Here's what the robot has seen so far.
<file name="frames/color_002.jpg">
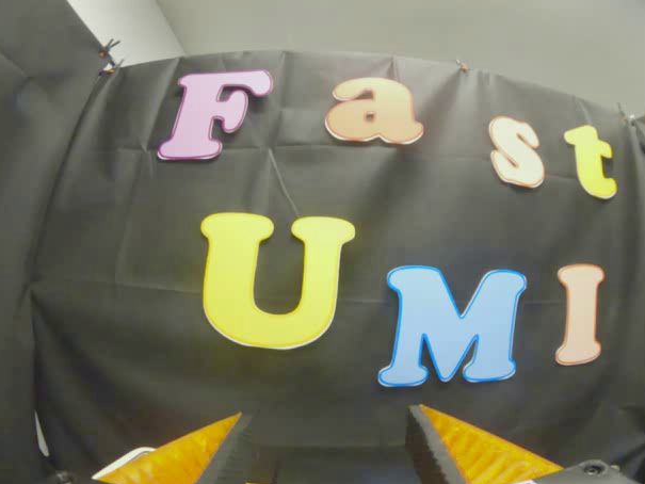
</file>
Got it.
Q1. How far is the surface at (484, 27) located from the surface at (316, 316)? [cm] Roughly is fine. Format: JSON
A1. {"answer_cm": 219}

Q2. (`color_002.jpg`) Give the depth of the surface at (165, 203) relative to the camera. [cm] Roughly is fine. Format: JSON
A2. {"answer_cm": 78}

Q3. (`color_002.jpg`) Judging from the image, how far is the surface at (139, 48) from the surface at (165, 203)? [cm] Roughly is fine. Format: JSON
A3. {"answer_cm": 161}

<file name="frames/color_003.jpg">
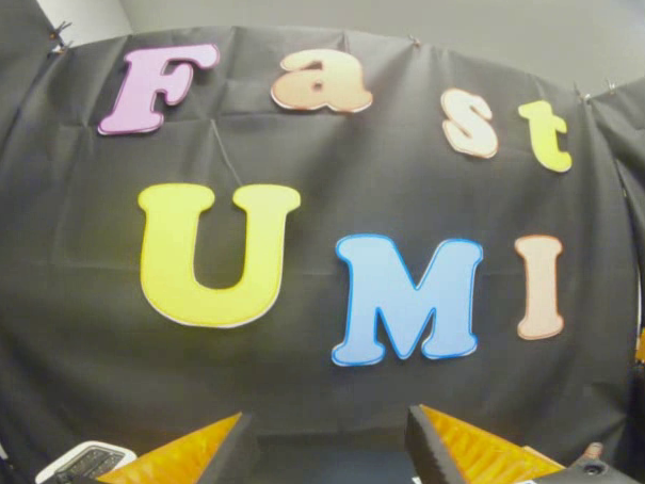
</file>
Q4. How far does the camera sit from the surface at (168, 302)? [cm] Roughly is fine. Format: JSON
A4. {"answer_cm": 64}

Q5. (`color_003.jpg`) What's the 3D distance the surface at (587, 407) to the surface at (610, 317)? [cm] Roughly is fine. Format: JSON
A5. {"answer_cm": 33}

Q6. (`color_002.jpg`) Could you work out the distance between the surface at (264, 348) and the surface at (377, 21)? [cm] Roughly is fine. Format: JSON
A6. {"answer_cm": 220}

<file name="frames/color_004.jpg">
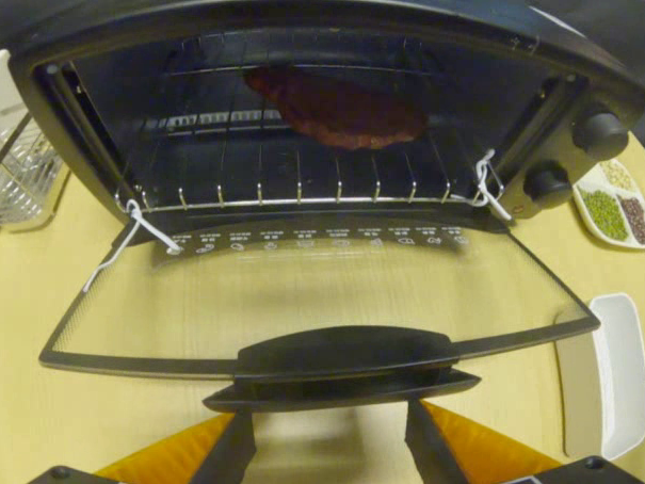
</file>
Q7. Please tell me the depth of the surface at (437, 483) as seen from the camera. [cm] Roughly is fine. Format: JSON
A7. {"answer_cm": 8}

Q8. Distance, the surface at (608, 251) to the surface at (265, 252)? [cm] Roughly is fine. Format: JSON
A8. {"answer_cm": 34}

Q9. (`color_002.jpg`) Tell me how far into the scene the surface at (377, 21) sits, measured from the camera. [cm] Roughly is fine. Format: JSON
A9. {"answer_cm": 174}

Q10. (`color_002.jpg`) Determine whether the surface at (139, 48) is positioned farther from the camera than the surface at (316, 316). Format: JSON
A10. {"answer": true}

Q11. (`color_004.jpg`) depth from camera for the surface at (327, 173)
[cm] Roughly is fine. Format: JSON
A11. {"answer_cm": 23}

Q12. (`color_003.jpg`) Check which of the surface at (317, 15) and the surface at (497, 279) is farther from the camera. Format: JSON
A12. {"answer": "surface at (317, 15)"}

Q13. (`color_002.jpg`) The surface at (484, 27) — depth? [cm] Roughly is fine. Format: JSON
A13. {"answer_cm": 156}

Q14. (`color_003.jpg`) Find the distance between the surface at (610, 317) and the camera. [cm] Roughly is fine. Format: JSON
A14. {"answer_cm": 75}

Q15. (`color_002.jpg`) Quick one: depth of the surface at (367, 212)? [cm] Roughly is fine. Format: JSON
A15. {"answer_cm": 78}

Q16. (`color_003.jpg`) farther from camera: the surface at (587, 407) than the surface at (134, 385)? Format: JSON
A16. {"answer": true}

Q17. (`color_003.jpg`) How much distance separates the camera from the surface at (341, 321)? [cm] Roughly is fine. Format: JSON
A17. {"answer_cm": 68}

